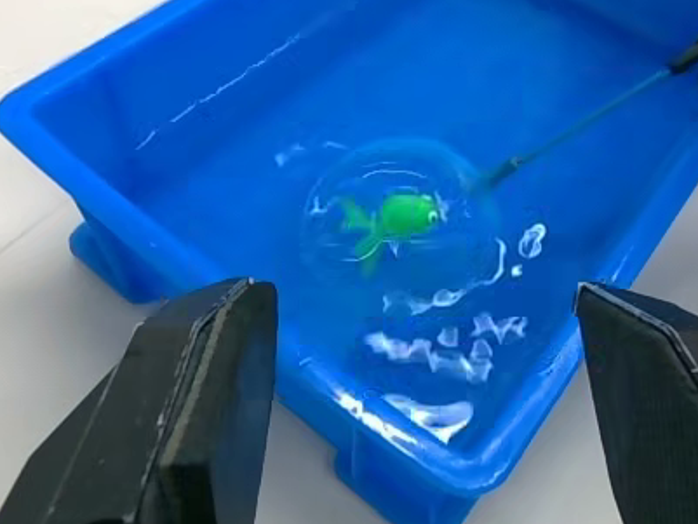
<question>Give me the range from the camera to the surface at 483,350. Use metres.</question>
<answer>0.225 m</answer>
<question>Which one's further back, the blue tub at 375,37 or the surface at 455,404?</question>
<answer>the blue tub at 375,37</answer>
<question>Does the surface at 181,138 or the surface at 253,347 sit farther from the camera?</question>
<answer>the surface at 181,138</answer>
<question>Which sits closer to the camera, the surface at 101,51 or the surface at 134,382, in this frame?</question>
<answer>the surface at 134,382</answer>
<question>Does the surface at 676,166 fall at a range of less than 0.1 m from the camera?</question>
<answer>no</answer>
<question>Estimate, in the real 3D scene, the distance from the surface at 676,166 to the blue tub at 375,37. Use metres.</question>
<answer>0.154 m</answer>
